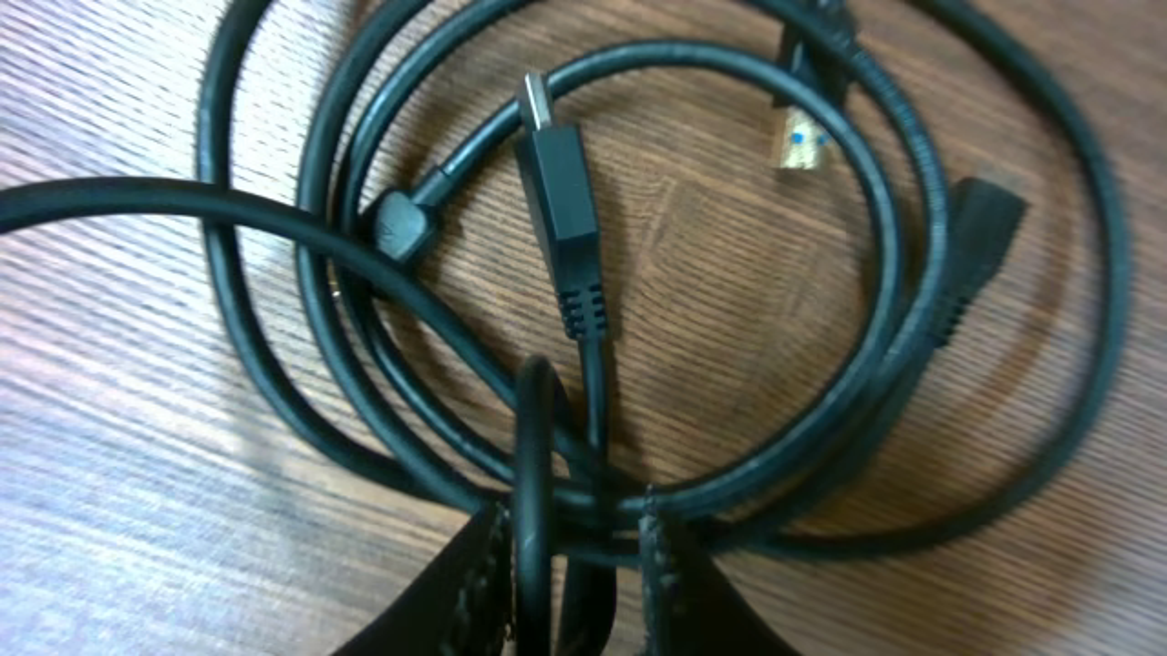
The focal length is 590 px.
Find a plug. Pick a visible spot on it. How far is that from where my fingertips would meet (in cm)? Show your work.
Where the fingertips would meet: at (579, 538), depth ≈ 9.5 cm
Plug: at (549, 146), depth ≈ 11.4 cm
Forward = object depth - fingertip depth = 11.4 - 9.5 = 1.9 cm
Right of the fingertips ≈ -0.6 cm
Down from the fingertips ≈ -6.9 cm
Distance = sqrt(forward^2 + right^2 + down^2) = sqrt(1.9^2 + (-0.6)^2 + (-6.9)^2) = 7.2 cm
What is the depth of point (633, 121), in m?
0.132
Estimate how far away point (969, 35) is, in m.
0.137
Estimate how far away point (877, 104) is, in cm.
12.5
